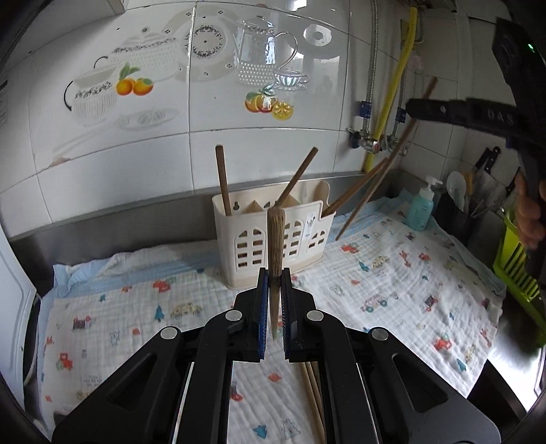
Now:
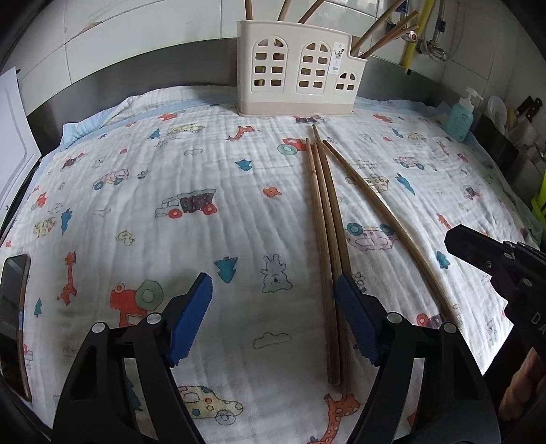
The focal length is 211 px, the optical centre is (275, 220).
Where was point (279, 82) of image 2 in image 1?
[259, 261]
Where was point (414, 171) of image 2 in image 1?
[377, 312]
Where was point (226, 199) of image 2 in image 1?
[246, 389]
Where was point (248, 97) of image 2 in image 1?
[234, 276]
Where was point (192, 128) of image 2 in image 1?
[191, 309]
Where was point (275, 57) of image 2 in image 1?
[254, 244]
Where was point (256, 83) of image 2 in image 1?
[240, 265]
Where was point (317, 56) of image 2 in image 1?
[292, 232]
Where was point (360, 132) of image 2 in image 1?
[331, 283]
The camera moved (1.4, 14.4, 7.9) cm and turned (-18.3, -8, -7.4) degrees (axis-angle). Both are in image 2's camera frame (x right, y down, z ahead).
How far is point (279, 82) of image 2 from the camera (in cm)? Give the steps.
In image 1: (259, 261)
Lens distortion: too large to triangulate
Estimated depth ~ 23.8 cm
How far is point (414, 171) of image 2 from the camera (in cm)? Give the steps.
In image 1: (377, 312)
Lens distortion: too large to triangulate
Estimated depth ~ 22.6 cm
